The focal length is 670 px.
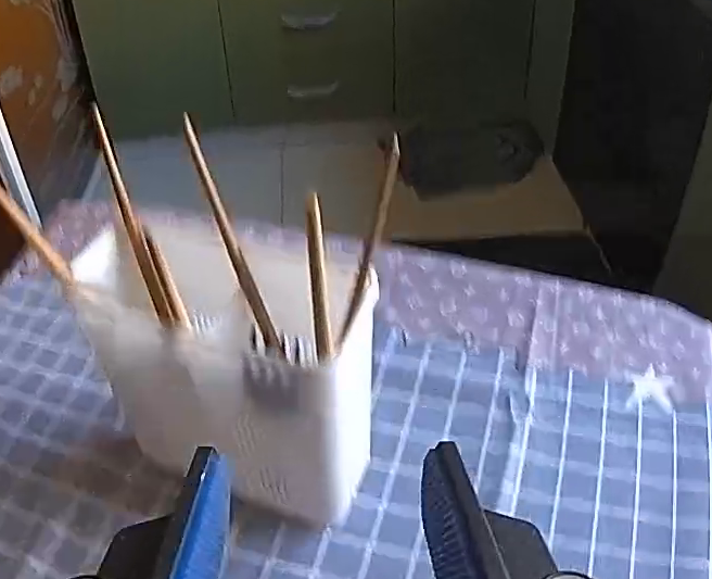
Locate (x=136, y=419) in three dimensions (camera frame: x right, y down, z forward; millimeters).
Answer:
(-125, 74, 362)

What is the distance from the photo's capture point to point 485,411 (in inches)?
16.91

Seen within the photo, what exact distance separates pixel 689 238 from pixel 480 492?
0.90 metres

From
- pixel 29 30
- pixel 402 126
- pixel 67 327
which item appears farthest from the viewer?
pixel 402 126

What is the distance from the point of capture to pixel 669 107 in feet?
3.58

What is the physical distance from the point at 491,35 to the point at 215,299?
5.534ft

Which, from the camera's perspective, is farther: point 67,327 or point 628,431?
point 67,327

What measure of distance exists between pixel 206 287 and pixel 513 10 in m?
1.68

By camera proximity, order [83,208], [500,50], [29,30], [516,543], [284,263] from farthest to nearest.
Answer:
[500,50] → [29,30] → [83,208] → [284,263] → [516,543]

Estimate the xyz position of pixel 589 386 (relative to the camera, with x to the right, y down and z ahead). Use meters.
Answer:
(0.163, 0.066, 0.441)

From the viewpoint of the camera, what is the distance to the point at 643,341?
0.47 meters

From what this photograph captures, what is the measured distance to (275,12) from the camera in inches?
66.56

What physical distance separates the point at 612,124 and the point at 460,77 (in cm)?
63.1

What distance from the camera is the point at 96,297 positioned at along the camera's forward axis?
0.29 meters

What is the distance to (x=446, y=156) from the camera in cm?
192.0

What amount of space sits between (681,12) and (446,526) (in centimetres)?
115.4

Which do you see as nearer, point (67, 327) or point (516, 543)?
point (516, 543)

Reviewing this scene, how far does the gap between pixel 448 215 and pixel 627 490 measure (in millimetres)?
1404

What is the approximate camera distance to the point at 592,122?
147.7 centimetres

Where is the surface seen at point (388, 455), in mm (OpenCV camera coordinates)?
(20, 103, 407)

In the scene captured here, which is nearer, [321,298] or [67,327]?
[321,298]

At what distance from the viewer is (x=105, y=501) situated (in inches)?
15.08

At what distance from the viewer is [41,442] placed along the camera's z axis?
414 millimetres
